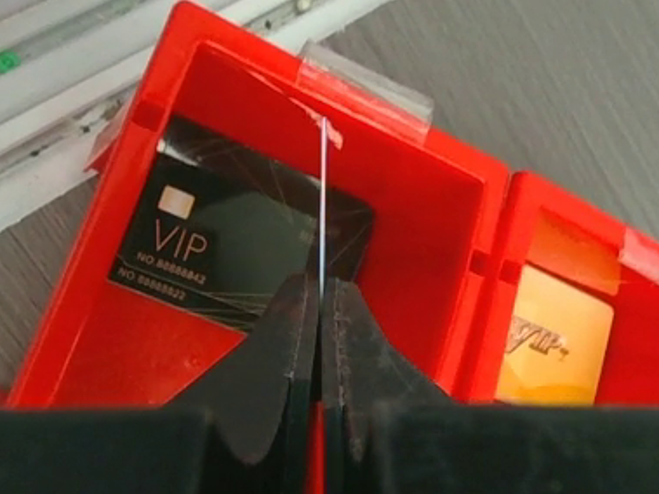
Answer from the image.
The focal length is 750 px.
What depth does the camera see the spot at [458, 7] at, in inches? I'd say 13 in.
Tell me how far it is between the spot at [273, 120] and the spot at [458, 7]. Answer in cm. The distance is about 14 cm.
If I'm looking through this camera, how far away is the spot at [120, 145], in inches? It's roughly 8 in from the lens.
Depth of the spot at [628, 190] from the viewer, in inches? It's 15 in away.
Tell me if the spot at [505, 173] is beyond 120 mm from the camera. yes
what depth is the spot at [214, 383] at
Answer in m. Depth: 0.09 m.
